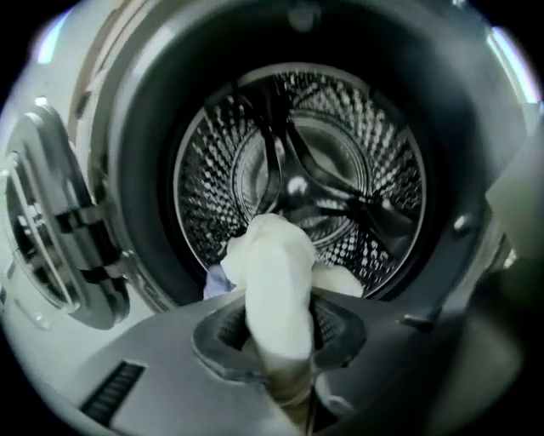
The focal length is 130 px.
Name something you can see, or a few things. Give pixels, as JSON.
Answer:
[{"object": "drum", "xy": [374, 170]}, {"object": "white cloth", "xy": [274, 272]}, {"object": "swung-out door", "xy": [51, 230]}, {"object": "dark seal", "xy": [144, 128]}]

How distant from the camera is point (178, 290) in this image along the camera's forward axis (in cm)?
14.1
